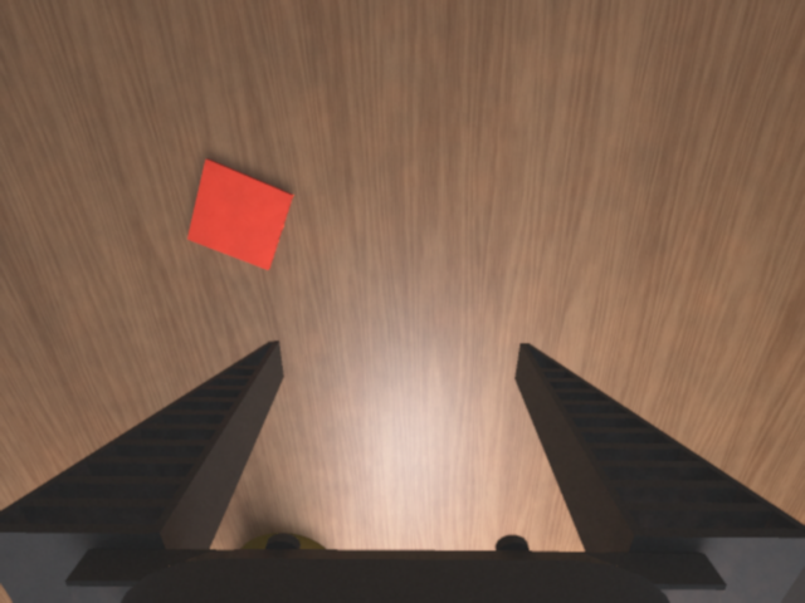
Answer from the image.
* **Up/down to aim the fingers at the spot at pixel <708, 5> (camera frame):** up
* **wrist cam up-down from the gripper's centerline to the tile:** 2.4 centimeters up
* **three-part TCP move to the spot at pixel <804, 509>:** 35.3 centimeters to the right, 23.7 centimeters down, 13.1 centimeters forward
